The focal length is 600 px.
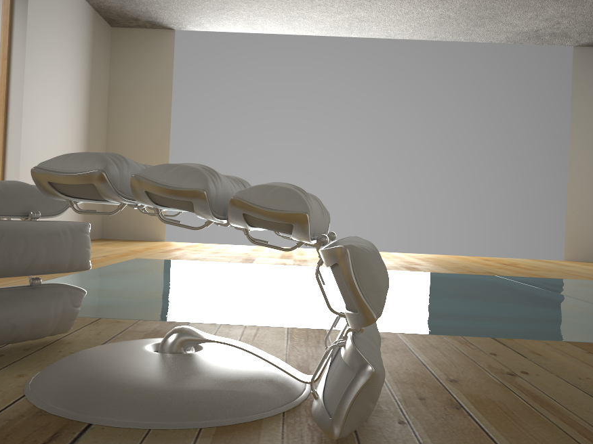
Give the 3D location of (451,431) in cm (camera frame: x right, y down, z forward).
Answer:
(25, 34, 99)

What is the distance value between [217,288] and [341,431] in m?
1.90

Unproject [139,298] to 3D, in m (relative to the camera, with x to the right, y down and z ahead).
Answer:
(-0.60, 0.29, 2.29)

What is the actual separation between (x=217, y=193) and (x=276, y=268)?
302cm

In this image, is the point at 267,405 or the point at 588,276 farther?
the point at 588,276

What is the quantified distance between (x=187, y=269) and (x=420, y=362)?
2.35 meters

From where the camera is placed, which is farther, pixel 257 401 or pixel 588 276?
pixel 588 276

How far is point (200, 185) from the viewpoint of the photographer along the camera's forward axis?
918 millimetres

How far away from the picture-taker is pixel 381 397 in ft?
3.81

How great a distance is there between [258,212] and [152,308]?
1288 mm

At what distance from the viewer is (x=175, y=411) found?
0.96 meters

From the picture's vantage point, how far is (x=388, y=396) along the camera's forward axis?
1171 mm

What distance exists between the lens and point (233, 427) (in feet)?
3.14

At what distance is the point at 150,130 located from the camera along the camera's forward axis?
271 inches

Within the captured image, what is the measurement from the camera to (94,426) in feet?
3.04

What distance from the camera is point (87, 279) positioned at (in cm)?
282

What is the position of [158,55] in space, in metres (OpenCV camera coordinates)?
(-1.60, -1.93, 6.87)

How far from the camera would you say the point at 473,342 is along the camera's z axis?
1.77m

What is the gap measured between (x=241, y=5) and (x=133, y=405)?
5596 mm

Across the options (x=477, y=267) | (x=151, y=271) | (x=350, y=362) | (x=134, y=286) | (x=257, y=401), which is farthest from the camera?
(x=477, y=267)

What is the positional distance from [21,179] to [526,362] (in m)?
4.38

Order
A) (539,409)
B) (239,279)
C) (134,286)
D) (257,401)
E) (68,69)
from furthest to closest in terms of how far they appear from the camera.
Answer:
1. (68,69)
2. (239,279)
3. (134,286)
4. (539,409)
5. (257,401)

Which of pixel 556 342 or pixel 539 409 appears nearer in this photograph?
pixel 539 409
